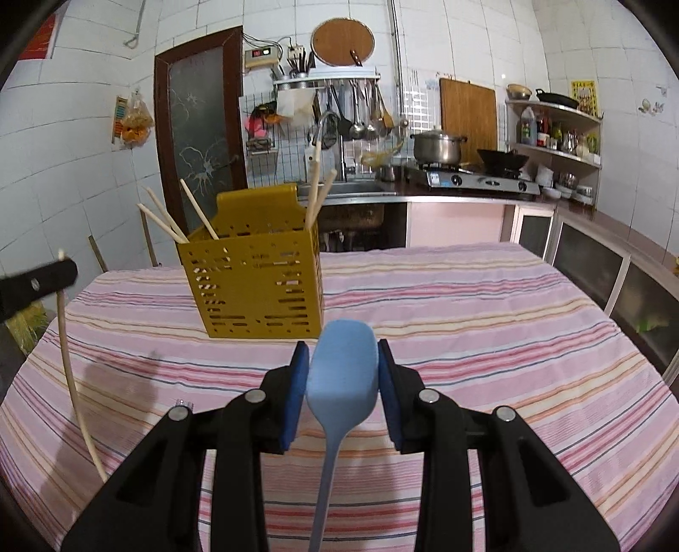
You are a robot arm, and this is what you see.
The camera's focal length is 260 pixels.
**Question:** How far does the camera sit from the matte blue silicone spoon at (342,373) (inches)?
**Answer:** 4.0 inches

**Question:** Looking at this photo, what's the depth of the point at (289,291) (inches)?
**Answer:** 10.8 inches

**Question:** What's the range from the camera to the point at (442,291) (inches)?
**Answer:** 14.0 inches

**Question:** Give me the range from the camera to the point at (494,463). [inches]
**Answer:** 1.9 inches

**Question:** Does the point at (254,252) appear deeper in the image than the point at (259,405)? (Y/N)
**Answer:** Y

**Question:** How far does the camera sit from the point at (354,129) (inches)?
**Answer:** 48.1 inches

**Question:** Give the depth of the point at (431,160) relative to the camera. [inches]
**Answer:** 43.2 inches

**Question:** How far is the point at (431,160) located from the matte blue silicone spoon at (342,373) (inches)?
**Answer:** 48.8 inches

